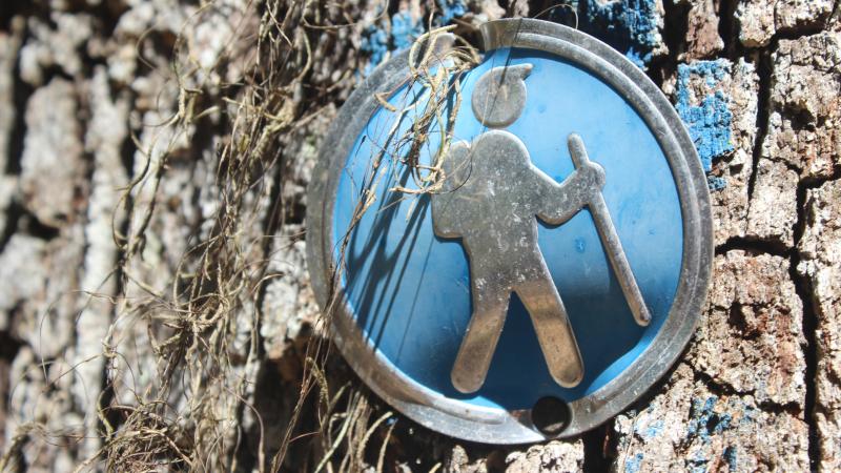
Measured point to point, the metal hiker figure at pixel (508, 231) and the metal rim of sign at pixel (689, 274) are 0.031 m apart.
The distance between the lens and the metal hiker figure is 0.198 m.
Of the point at (104, 105) and the metal rim of sign, the more remote from the camera is the point at (104, 105).
In this image, the depth of the point at (611, 295) is roughly 0.195 m.
From the viewpoint of this photo, the point at (555, 285) is 0.196 m away.
The direct distance between the point at (555, 285) and the point at (328, 295) works out to 0.041 m.
